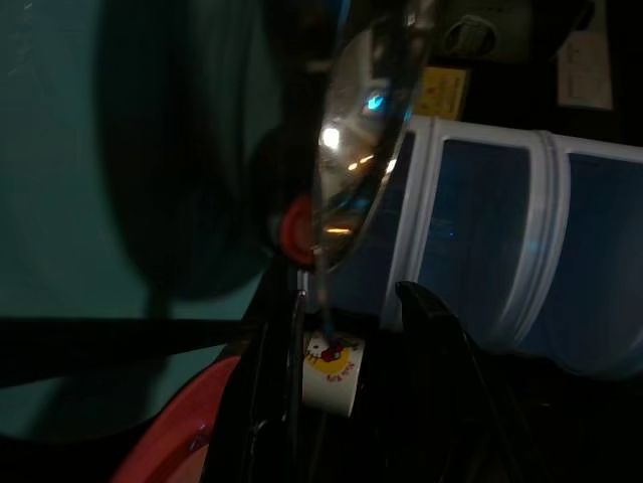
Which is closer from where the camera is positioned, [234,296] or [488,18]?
[234,296]

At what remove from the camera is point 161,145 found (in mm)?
125

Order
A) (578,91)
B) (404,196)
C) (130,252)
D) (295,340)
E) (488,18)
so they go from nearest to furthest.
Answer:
(295,340) → (130,252) → (404,196) → (488,18) → (578,91)

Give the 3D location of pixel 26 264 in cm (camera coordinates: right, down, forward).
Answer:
(-6.8, 0.7, 9.5)

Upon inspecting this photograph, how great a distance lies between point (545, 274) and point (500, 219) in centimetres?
6.4

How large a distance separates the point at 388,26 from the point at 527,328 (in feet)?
0.931

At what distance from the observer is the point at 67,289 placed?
4.16 inches

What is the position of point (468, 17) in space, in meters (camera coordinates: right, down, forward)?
(0.183, -0.265, 0.504)

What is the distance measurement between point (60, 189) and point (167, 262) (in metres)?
0.047

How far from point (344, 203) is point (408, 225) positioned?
0.145 meters

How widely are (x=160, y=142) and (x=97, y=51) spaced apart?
29 millimetres

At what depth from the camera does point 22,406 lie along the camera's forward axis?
11.2 centimetres

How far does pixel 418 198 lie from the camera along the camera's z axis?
35.2 centimetres

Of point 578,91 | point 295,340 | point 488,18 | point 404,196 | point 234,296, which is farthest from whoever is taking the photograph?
point 578,91

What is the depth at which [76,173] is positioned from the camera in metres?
0.104

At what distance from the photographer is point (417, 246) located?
1.140 feet

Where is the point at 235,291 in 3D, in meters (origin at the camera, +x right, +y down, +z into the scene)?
(-0.040, 0.027, 0.192)

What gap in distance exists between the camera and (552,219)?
0.337 metres

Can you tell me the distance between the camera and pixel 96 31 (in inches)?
3.96

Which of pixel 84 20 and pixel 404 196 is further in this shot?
pixel 404 196

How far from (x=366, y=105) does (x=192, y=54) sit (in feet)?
0.432

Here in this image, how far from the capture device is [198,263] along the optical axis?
0.159 meters

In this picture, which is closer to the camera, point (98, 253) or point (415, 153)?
point (98, 253)
